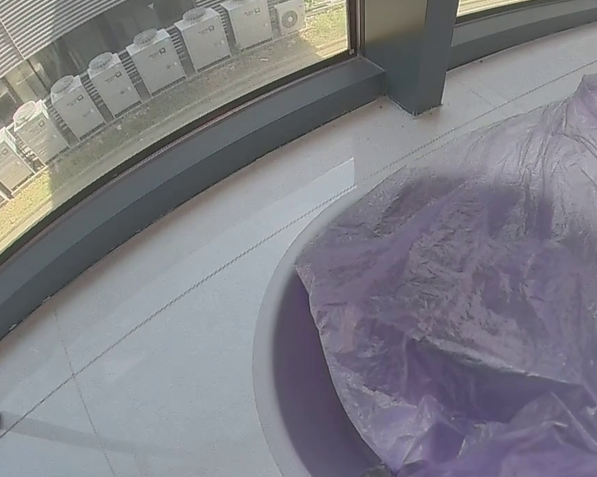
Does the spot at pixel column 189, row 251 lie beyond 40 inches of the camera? no
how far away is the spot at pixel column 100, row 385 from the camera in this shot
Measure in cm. 42.1 centimetres
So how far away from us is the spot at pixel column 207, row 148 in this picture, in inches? 21.0 inches
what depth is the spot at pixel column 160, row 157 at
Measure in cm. 54.1 centimetres
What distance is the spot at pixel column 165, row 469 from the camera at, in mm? 355 millimetres
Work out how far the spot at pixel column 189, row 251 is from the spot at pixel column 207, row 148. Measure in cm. 15.2 centimetres
